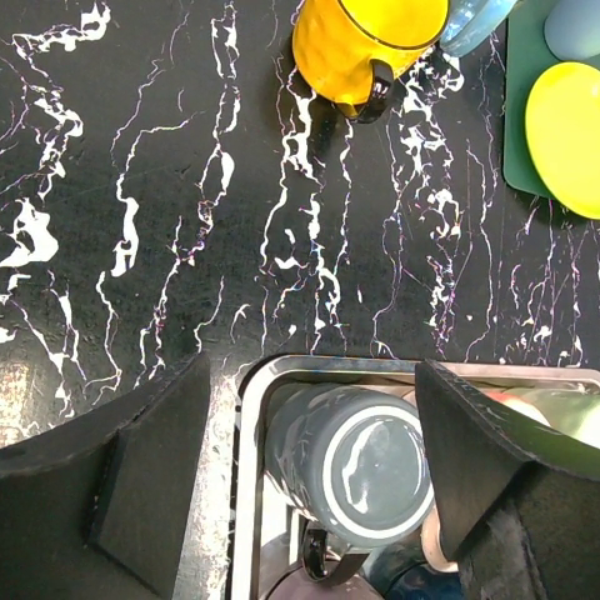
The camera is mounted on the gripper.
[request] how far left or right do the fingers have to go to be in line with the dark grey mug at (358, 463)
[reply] right: 21 mm
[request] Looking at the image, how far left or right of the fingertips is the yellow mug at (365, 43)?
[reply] right: 28 mm
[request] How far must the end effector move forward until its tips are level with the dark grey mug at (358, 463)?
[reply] 23 mm
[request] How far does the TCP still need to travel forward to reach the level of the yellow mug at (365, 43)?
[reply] 237 mm
